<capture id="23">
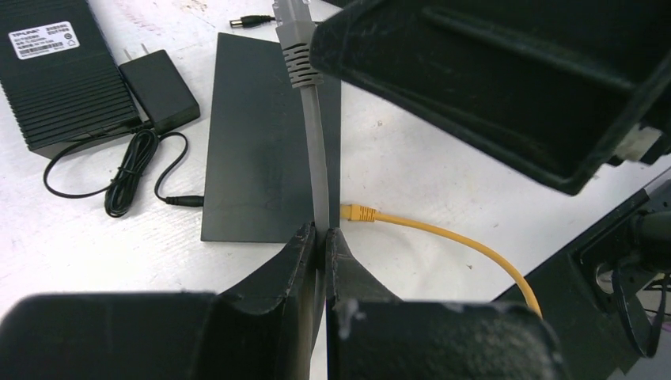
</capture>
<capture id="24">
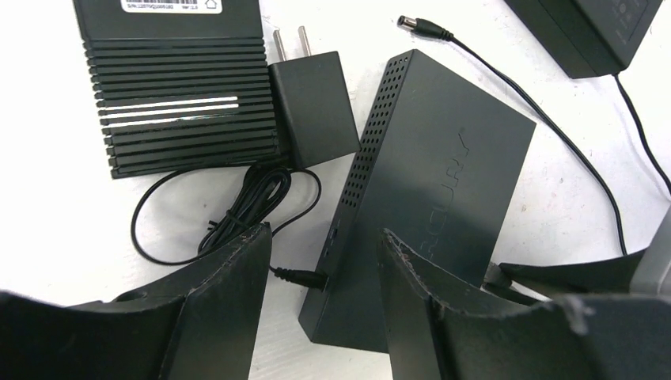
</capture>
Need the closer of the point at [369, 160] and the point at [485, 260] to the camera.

The point at [369, 160].

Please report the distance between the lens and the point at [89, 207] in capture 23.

240 mm.

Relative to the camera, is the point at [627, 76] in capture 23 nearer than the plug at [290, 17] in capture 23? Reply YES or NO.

YES.

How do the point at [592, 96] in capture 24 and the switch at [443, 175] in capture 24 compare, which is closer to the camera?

The switch at [443, 175] in capture 24.

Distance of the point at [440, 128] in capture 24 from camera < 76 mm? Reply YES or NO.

NO.

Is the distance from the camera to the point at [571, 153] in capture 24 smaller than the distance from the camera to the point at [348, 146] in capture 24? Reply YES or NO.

NO.

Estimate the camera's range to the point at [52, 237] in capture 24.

149 mm.

